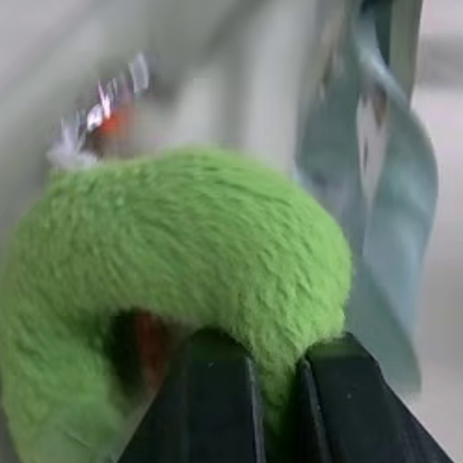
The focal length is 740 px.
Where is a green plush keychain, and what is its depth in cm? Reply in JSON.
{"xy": [199, 238], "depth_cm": 8.7}
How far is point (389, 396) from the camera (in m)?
0.075
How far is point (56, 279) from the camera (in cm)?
9.6
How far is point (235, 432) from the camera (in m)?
0.068
